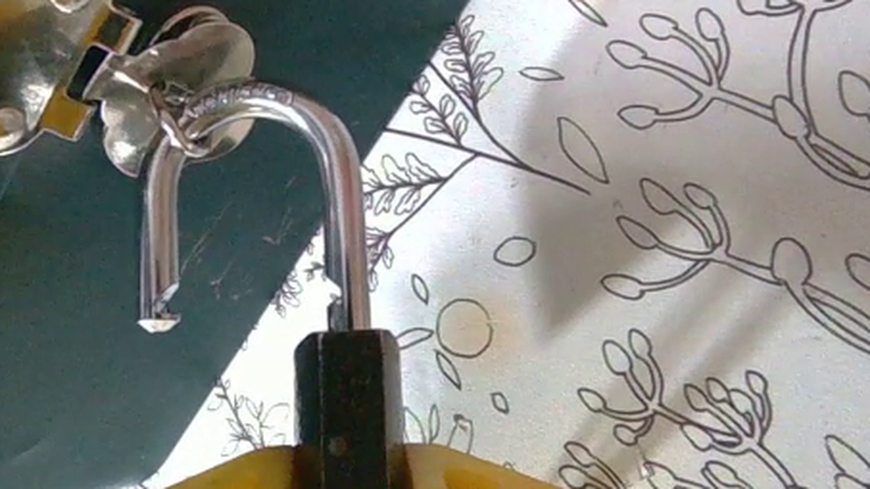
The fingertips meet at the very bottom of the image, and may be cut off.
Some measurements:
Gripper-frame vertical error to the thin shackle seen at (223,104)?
up by 1.8 inches

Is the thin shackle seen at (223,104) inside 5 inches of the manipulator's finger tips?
yes

